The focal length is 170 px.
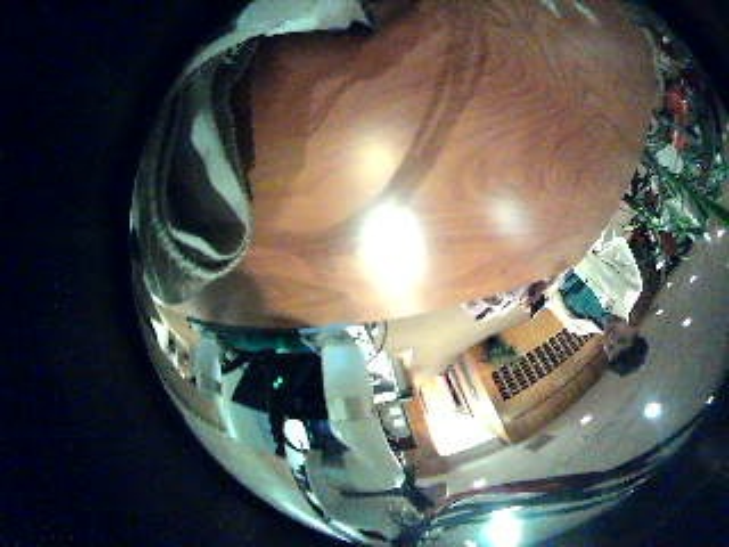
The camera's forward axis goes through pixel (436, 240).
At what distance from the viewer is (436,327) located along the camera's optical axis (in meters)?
2.227

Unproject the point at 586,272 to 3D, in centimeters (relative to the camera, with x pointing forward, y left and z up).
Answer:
(55.1, -61.0, -12.9)

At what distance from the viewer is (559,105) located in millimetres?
83

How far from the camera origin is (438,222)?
119 mm

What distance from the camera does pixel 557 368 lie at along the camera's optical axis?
3252 millimetres

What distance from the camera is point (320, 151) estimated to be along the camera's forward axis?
0.066 meters

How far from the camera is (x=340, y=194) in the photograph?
0.084 m

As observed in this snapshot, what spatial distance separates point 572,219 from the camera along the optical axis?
0.186 meters

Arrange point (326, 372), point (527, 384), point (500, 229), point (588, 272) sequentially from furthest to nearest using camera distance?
point (527, 384), point (588, 272), point (326, 372), point (500, 229)

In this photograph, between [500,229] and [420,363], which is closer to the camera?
[500,229]

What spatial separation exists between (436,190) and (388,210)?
0.104 feet

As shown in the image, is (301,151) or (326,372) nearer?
(301,151)

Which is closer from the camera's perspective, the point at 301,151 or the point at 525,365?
the point at 301,151

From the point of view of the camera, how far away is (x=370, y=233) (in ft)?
0.348

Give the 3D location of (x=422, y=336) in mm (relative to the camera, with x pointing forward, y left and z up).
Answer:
(2298, 218, -1394)

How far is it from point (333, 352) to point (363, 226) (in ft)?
1.023

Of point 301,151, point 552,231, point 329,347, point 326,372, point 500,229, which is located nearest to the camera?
point 301,151

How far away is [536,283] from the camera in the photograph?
0.537m

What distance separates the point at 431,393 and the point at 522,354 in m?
3.248

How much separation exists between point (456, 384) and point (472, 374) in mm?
1277

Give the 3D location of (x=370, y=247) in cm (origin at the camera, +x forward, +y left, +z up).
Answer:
(11.3, 4.6, -0.4)

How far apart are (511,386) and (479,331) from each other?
2.084 metres

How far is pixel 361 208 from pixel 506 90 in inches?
4.27
